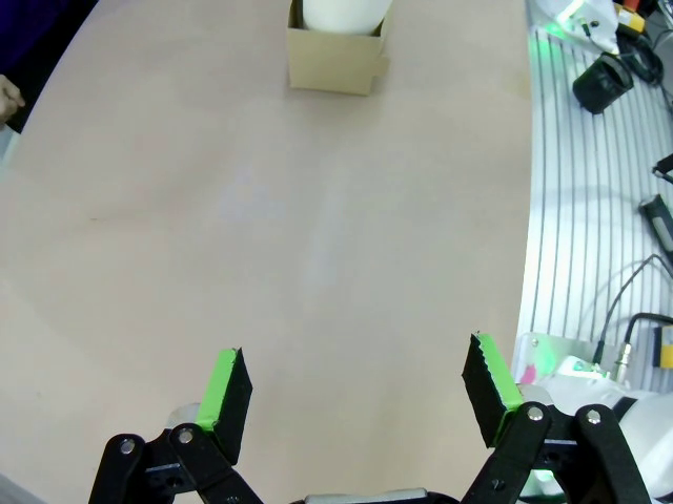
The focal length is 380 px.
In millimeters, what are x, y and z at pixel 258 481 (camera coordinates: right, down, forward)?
(-70, 201, 296)

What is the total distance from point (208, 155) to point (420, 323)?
25.5 cm

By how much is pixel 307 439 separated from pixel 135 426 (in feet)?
0.533

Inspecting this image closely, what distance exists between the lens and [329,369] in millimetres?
320

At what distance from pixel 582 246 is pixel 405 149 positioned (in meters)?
0.366

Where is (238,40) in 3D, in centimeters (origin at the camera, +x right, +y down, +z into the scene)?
(-11.2, -24.8, 37.7)

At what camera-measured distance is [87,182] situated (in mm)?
336

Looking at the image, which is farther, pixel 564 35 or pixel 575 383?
pixel 564 35

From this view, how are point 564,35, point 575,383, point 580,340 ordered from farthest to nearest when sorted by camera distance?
point 564,35
point 580,340
point 575,383

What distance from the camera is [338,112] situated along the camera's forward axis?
366 mm

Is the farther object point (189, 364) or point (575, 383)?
point (575, 383)

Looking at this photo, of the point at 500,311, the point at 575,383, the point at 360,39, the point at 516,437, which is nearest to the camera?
the point at 516,437

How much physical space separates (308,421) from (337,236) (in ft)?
0.546

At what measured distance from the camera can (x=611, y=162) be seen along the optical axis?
557 millimetres

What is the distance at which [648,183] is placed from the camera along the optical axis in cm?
56.1

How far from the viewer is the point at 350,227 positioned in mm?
345

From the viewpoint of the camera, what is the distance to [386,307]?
1.096ft

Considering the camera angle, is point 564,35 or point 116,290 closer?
point 116,290

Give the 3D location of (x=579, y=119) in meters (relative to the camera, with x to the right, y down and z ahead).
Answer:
(0.448, -0.255, 0.569)

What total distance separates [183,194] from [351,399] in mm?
244

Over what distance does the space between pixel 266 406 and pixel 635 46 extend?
41.94 inches

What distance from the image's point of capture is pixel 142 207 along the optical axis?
0.335 metres

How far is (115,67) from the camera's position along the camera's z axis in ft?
1.191
